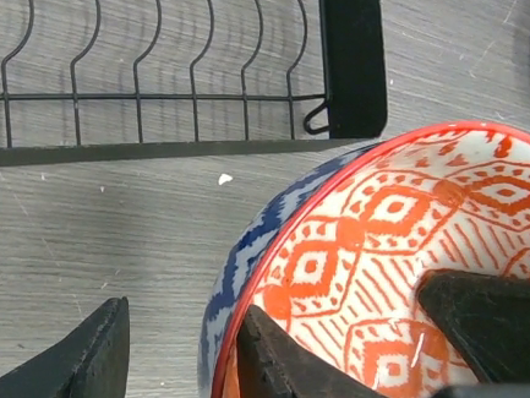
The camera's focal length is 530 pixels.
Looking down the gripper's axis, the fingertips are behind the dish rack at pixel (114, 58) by 21 cm.
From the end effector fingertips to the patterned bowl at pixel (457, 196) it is 9 cm.
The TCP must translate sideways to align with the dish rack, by 4 cm to the left.
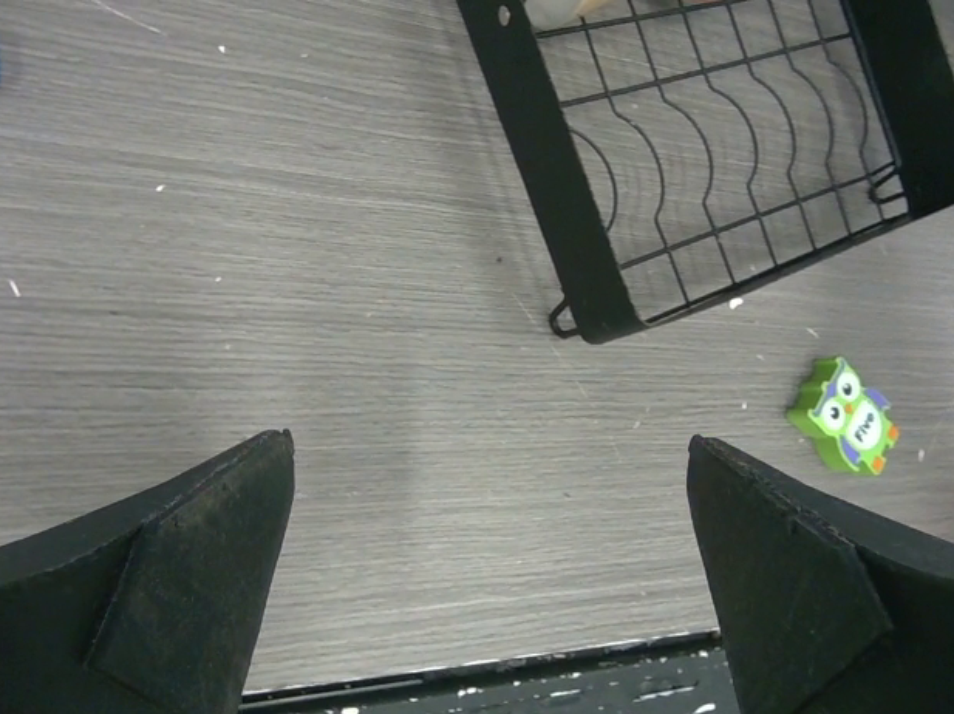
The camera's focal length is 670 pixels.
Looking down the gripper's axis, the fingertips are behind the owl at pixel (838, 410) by 16 cm.
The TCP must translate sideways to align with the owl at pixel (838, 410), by 21 cm to the right.
